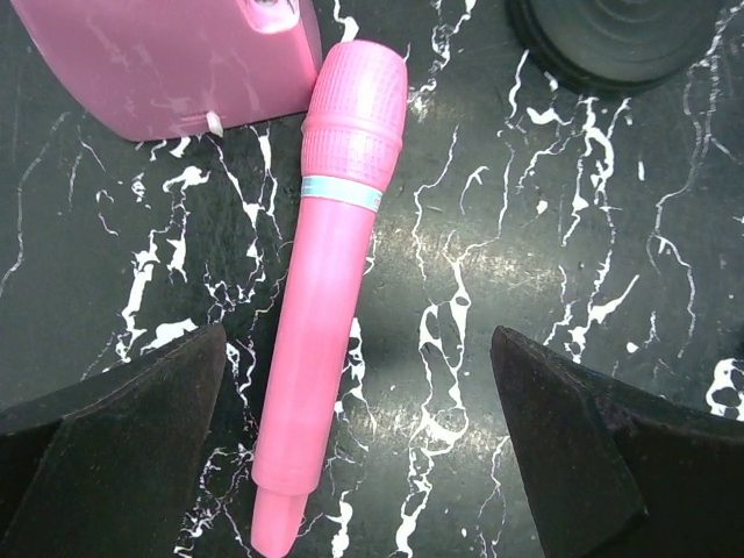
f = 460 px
Exercise: find the lateral displacement from the fingertips to the pink microphone at pixel x=352, y=128.
=> 0.003 meters to the left.
Report the distance the pink microphone at pixel x=352, y=128 lies ahead of the fingertips along the gripper's heading.
[A] 0.160 meters
[B] 0.090 meters
=> B
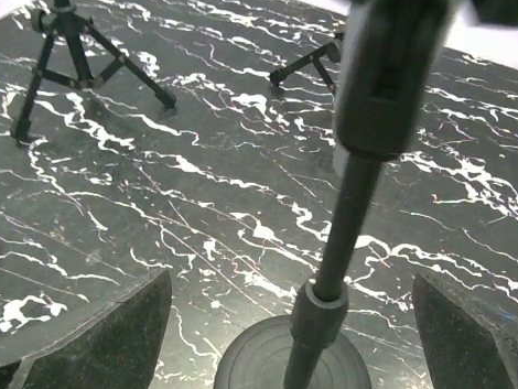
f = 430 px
Exercise: find the lateral displacement from the fingertips to the tripod stand at pixel x=61, y=23.
[A] 0.217 meters to the right
[B] 0.217 meters to the left
=> B
Report the distance the tripod stand at pixel x=61, y=23 lies ahead of the fingertips along the gripper's heading.
[A] 0.315 meters
[B] 0.474 meters
[C] 0.139 meters
[D] 0.210 meters
=> A
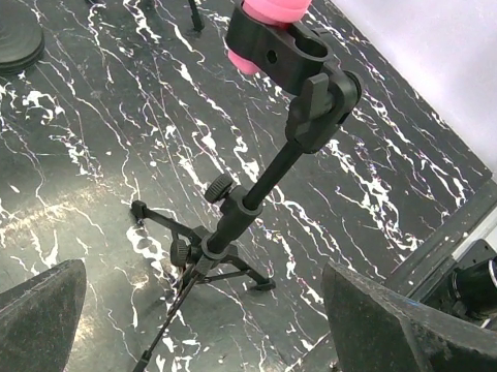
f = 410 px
Exercise: find the lateral displacement from the fingertips to the tripod stand at pixel x=294, y=58.
[A] 0.039 meters to the left
[B] 0.039 meters to the right
=> B
Report the distance the tripod stand at pixel x=294, y=58 lies ahead of the fingertips along the gripper's heading.
[A] 0.083 meters
[B] 0.125 meters
=> A
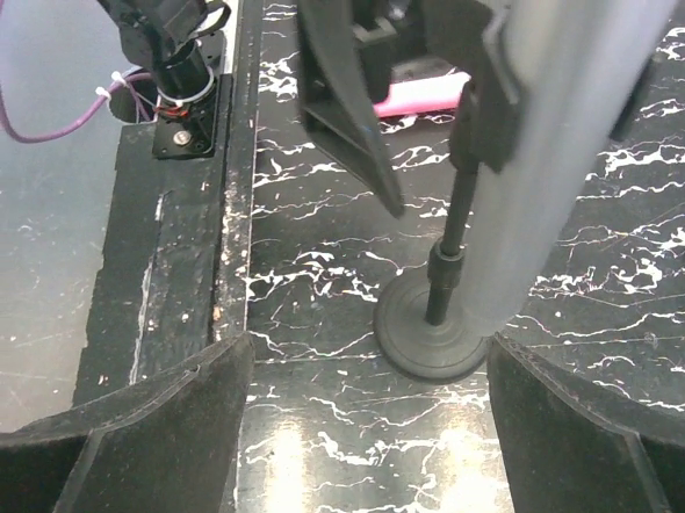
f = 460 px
Exercise: find the lateral displacement from the fingertips to the plain pink microphone at pixel x=432, y=93.
[A] 0.066 meters to the left
[B] 0.066 meters to the right
=> B
Report the distance the plain pink microphone at pixel x=432, y=93 lies ahead of the fingertips along the gripper's heading.
[A] 0.578 meters
[B] 0.390 meters
[C] 0.178 meters
[D] 0.264 meters
=> B
